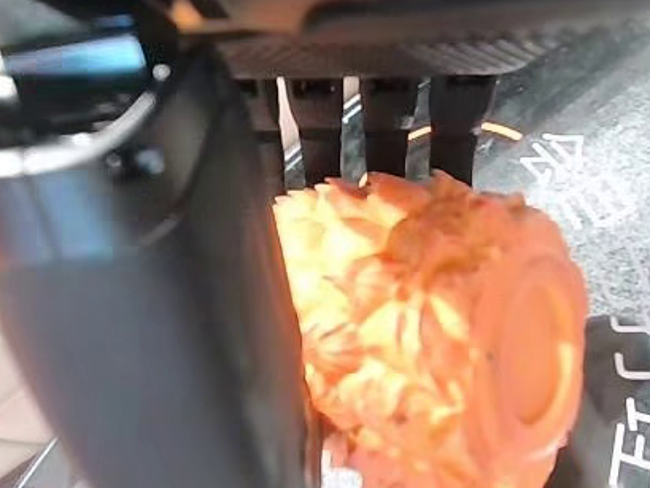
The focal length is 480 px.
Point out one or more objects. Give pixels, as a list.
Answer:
- fruit (431, 331)

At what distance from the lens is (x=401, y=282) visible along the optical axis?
9.7cm

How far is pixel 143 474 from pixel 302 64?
0.060m

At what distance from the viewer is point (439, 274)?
0.097 m

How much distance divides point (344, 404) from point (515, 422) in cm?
3.9

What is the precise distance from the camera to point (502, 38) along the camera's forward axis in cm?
6.4

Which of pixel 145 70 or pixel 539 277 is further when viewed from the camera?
pixel 539 277

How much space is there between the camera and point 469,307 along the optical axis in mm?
94

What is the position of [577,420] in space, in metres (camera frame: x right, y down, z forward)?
(0.076, 0.053, 0.149)

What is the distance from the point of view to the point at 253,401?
6.5 centimetres

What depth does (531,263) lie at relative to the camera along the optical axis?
105mm

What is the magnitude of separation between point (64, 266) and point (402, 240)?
0.068 metres

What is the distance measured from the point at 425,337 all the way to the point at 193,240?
0.055 metres

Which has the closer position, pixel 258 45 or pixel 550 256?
pixel 258 45

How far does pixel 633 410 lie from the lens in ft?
0.469

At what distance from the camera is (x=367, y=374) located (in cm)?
9.4

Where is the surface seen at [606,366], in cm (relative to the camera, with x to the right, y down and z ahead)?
(8.7, 3.7, 15.1)

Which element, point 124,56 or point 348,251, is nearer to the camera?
point 124,56
